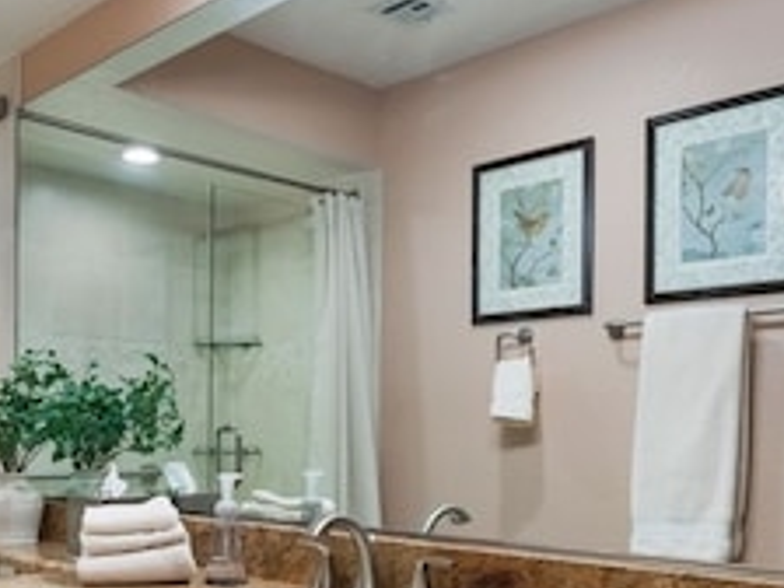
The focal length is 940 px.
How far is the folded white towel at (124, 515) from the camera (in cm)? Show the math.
Edges: (80, 526), (181, 515)
True span ~ 19.5 cm
Span in the image = sqrt((181 - 80)**2 + (526 - 515)**2) = 102 px
Depth = focal length * true span / span in the image = 940 * 19.5 / 102 = 179.7 cm
